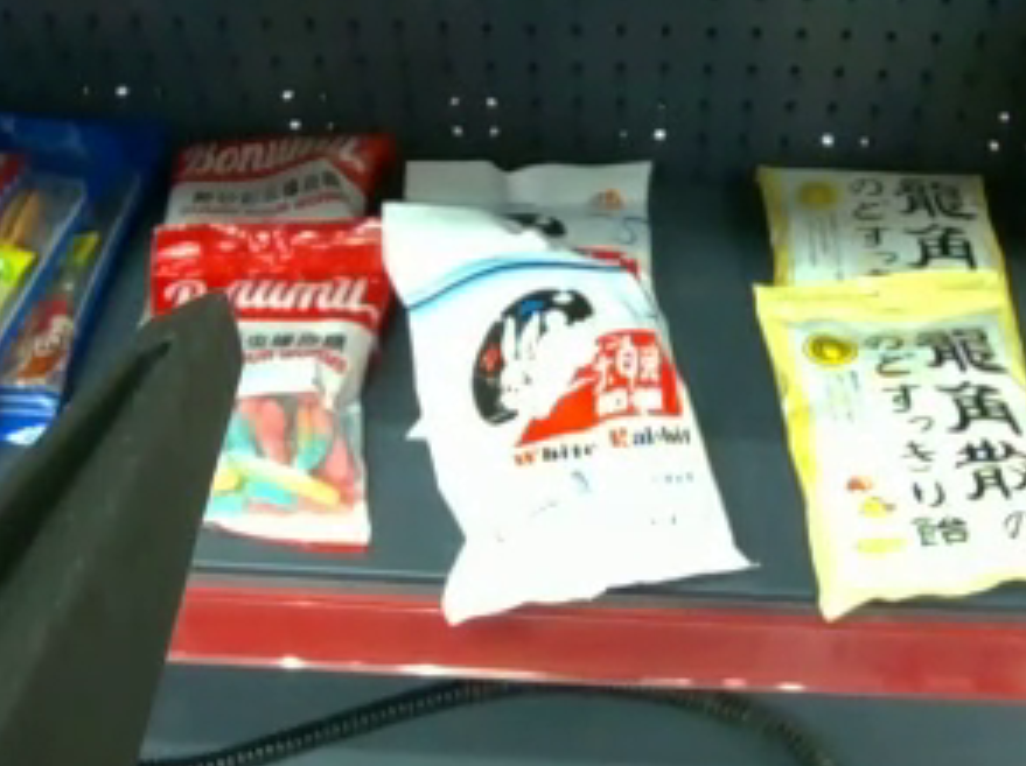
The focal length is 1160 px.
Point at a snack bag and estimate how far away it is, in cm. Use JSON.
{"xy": [555, 400], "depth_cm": 48.3}
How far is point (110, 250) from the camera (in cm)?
57.1
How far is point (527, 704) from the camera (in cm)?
81.1
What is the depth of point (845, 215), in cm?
58.9
